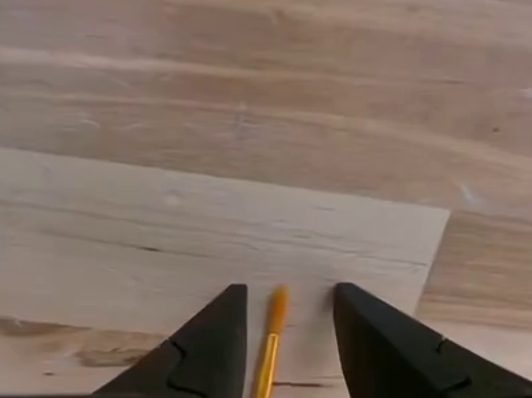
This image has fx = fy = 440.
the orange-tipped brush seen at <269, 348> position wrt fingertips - Left 0.7 cm, down 1.6 cm, forward 0.1 cm
